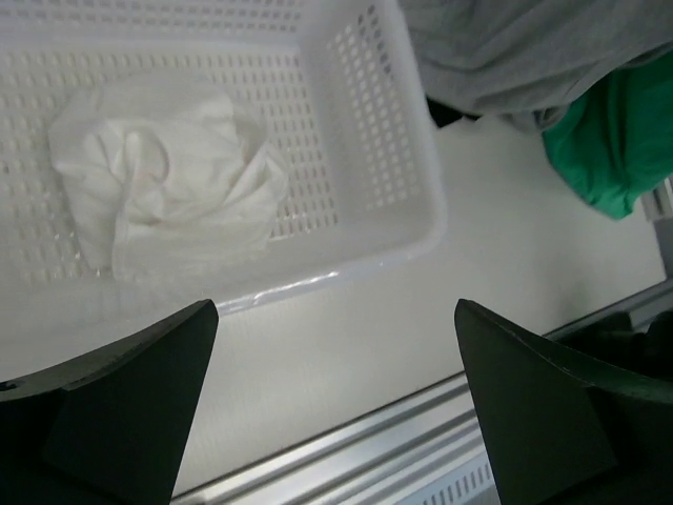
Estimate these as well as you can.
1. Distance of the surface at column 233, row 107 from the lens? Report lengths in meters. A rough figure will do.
0.34 m
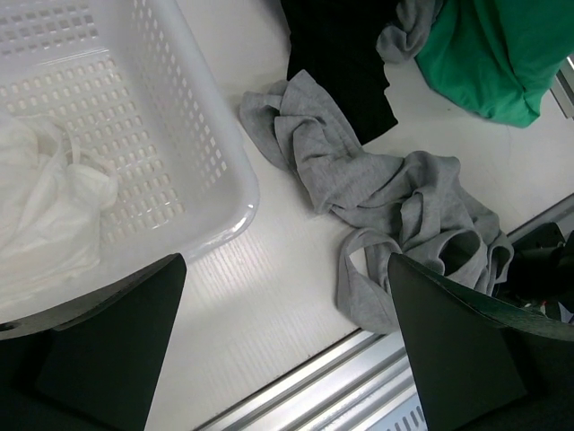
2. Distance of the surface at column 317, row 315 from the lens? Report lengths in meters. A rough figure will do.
0.36 m
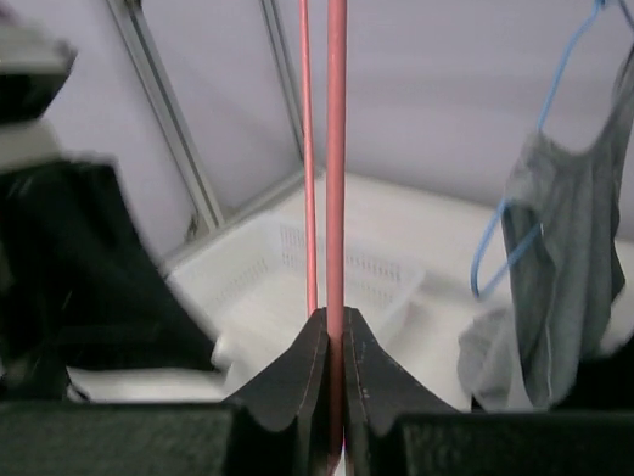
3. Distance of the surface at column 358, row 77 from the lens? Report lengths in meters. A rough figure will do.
0.97 m
